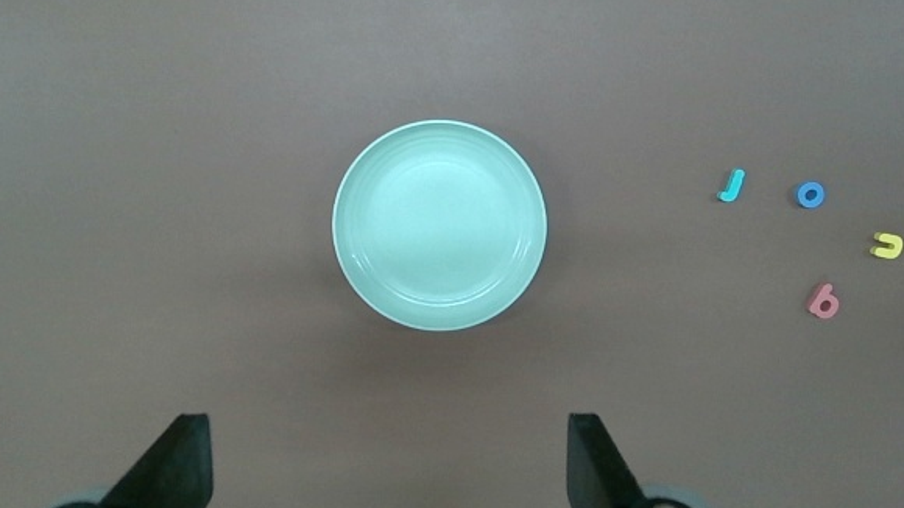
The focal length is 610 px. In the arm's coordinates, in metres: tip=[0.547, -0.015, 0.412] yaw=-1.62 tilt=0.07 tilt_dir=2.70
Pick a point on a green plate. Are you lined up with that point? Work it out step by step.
Green plate: at (440, 206)
Spot straight below the gripper: (430, 196)
Gap right in the image ≈ 0.009 m
Gap up in the image ≈ -0.010 m
Image right, in the arm's axes = (cos(yaw), sin(yaw)) = (cos(-1.62), sin(-1.62)) = (-0.049, -0.999)
Image up, in the arm's axes = (-sin(yaw), cos(yaw)) = (0.999, -0.049)
Move = gap right × image right + gap up × image up = 0.009 × (-0.049, -0.999) + (-0.010) × (0.999, -0.049) = (-0.010, -0.009) m
Target = tip + move = (0.547, -0.015) + (-0.010, -0.009) = (0.537, -0.024) m
Distance to move = √((-0.010)² + (-0.009)²) = 0.013 m
Lined up (within 0.02 m)? 0.013 < 0.02, so yes
